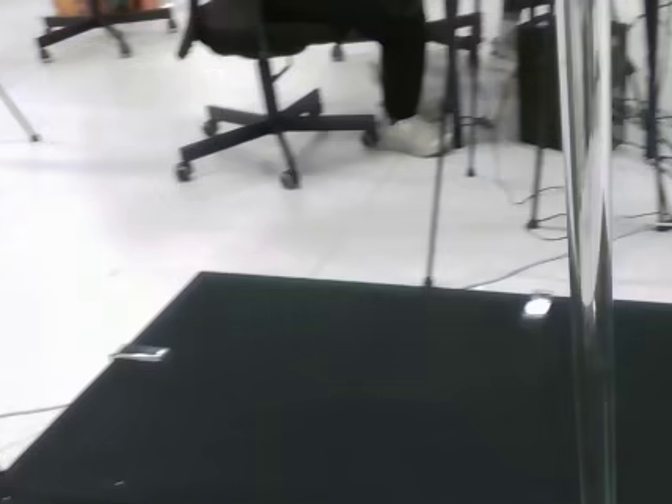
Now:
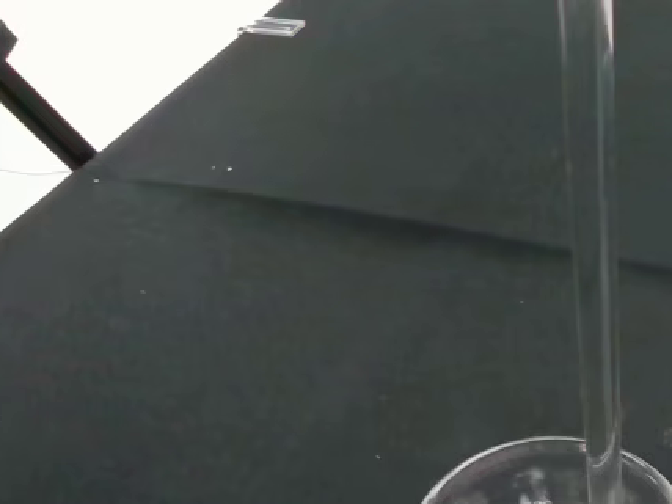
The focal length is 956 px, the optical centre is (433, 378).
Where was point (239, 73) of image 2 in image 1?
[118, 396]
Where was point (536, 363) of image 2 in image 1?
out of view
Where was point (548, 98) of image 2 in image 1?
[366, 416]
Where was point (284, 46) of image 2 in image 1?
[155, 371]
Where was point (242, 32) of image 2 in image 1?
[115, 358]
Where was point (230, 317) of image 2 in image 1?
out of view
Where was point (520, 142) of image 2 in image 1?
[347, 453]
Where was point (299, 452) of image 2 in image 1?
out of view
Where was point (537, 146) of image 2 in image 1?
[361, 457]
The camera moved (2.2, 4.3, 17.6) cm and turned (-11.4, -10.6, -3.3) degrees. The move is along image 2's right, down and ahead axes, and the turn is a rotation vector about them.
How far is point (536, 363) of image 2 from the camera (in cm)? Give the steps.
In image 1: out of view, so can't triangulate
Estimated depth ≈ 39.8 cm
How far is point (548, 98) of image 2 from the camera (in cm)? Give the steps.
In image 1: (366, 416)
Lens distortion: small
Corrected for the turn = (366, 416) rotated by (11.4, 10.6, 3.3) degrees = (548, 225)
Parallax in y = 225 - 98 = 127 px
Pixels from centre = 225 - 378 = -153 px
Depth = (focal length * move down - pixels from centre * move ahead) / parallax = (956 * 4.3 - (-153) * 17.6) / 127 = (4110.8 - (-2692.8)) / 127 = 6803.6 / 127 = 53.6 cm
